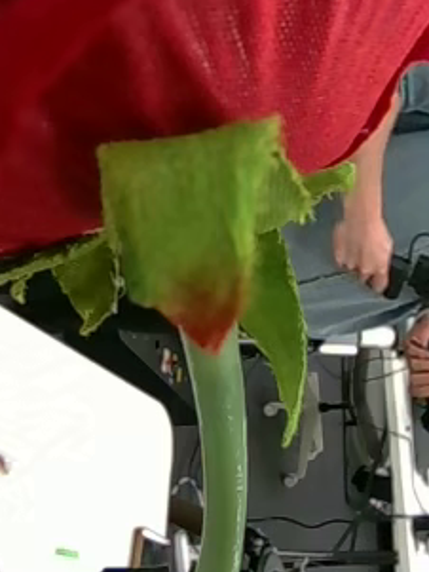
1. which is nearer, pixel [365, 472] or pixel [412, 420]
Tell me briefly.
Pixel [412, 420] is in front.
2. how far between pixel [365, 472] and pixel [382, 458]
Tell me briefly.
I get 0.25 meters.
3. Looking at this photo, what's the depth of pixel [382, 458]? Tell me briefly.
Looks like 3.33 meters.
